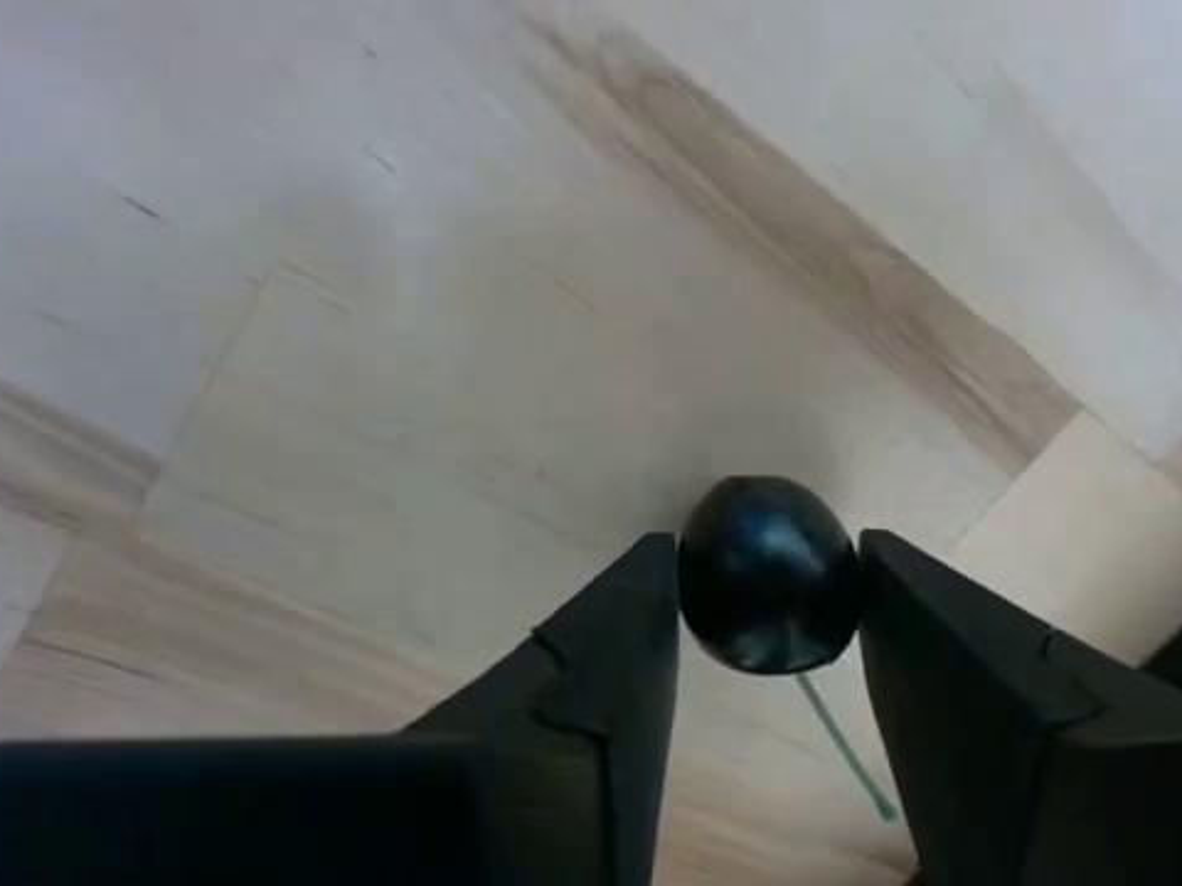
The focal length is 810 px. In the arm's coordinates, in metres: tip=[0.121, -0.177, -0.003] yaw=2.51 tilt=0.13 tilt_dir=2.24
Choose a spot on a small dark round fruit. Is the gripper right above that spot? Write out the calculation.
Small dark round fruit: at (767, 572)
Where the gripper would land: (786, 577)
Error right in the image: about -0.004 m
Error up in the image: about 0.006 m
Image right, in the arm's axes = (cos(yaw), sin(yaw)) = (cos(2.51), sin(2.51)) = (-0.807, 0.590)
Image up, in the arm's axes = (-sin(yaw), cos(yaw)) = (-0.590, -0.807)
Move = error right * image right + error up * image up = -0.004 * (-0.807, 0.590) + 0.006 * (-0.590, -0.807) = (0.000, -0.007) m
New position = tip + move = (0.121, -0.177) + (0.000, -0.007) = (0.121, -0.184) m
Length of the move = sqrt(0.000^2 + (-0.007)^2) = 0.007 m
Lined up (within 0.02 m)? 0.007 < 0.02, so yes
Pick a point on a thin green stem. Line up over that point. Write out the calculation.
Thin green stem: at (848, 742)
Where the gripper would land: (786, 577)
Error right in the image: about 0.015 m
Error up in the image: about -0.042 m
Image right, in the arm's axes = (cos(yaw), sin(yaw)) = (cos(2.51), sin(2.51)) = (-0.807, 0.590)
Image up, in the arm's axes = (-sin(yaw), cos(yaw)) = (-0.590, -0.807)
Move = error right * image right + error up * image up = 0.015 * (-0.807, 0.590) + (-0.042) * (-0.590, -0.807) = (0.013, 0.043) m
New position = tip + move = (0.121, -0.177) + (0.013, 0.043) = (0.134, -0.134) m
Length of the move = sqrt(0.013^2 + 0.043^2) = 0.045 m
Lined up already (within 0.02 m)? 0.045 >= 0.02, so no
